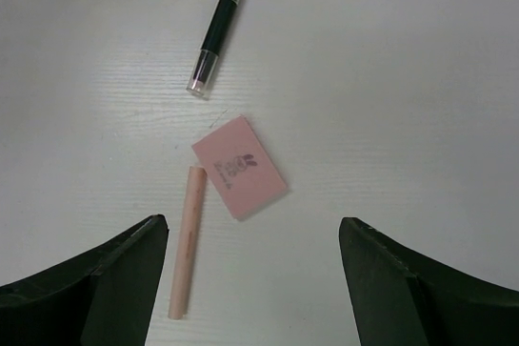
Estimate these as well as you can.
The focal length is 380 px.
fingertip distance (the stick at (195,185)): 17.9 cm
